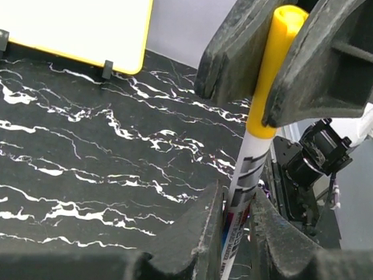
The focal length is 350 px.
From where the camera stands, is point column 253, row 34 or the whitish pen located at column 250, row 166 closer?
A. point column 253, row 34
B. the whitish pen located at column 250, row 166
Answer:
A
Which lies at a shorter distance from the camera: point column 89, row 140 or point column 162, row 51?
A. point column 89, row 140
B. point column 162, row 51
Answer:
A
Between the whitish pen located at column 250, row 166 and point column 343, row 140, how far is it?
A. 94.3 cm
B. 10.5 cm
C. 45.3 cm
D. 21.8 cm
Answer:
C
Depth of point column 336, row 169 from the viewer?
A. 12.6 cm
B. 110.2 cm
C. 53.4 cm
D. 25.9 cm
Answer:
C
